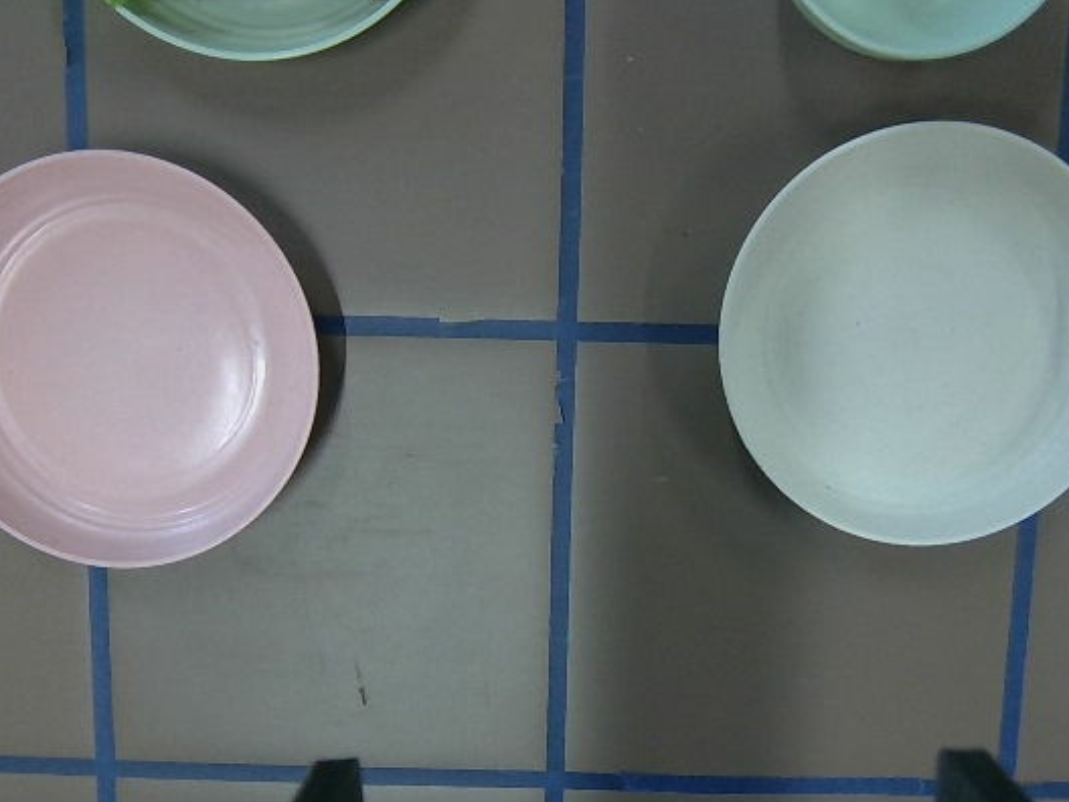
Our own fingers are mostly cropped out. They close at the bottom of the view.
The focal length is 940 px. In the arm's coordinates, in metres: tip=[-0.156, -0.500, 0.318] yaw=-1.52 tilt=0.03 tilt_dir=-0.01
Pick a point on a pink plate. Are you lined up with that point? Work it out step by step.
Pink plate: pixel (116, 345)
Going straight down, the gripper lands at: (598, 495)
Offset right in the image ~ -0.243 m
Offset up in the image ~ 0.082 m
Image right, in the arm's axes = (cos(yaw), sin(yaw)) = (cos(-1.52), sin(-1.52)) = (0.051, -0.999)
Image up, in the arm's axes = (-sin(yaw), cos(yaw)) = (0.999, 0.051)
Move = offset right * image right + offset up * image up = -0.243 * (0.051, -0.999) + 0.082 * (0.999, 0.051) = (0.070, 0.247) m
Target = tip + move = (-0.156, -0.500) + (0.070, 0.247) = (-0.086, -0.253) m
Distance to move = sqrt(0.070**2 + 0.247**2) = 0.257 m
Lined up (within 0.02 m)? 0.257 >= 0.02, so no
